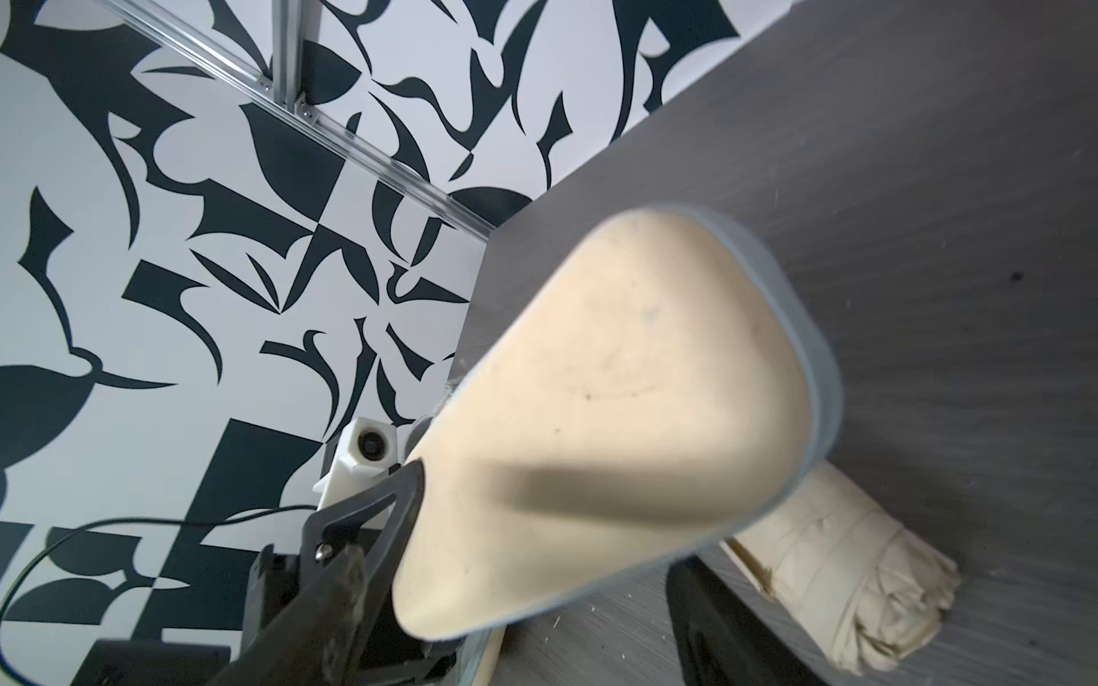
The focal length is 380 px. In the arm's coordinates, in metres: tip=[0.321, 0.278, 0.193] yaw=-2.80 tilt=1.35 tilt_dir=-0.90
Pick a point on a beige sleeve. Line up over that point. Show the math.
Beige sleeve: at (863, 584)
Spot straight below the gripper: (808, 620)
Error right in the picture ≈ 0.025 m
Error up in the picture ≈ 0.007 m
Picture right, in the arm's axes = (cos(yaw), sin(yaw)) = (cos(-2.80), sin(-2.80)) = (-0.942, -0.335)
Picture up, in the arm's axes = (-sin(yaw), cos(yaw)) = (0.335, -0.942)
Move = error right × picture right + error up × picture up = 0.025 × (-0.942, -0.335) + 0.007 × (0.335, -0.942) = (-0.021, -0.015) m
New position = tip + move = (0.321, 0.278) + (-0.021, -0.015) = (0.300, 0.263) m
Distance to move = √((-0.021)² + (-0.015)²) = 0.026 m
Lined up to begin with (within 0.02 m)? 0.026 ≥ 0.02, so no
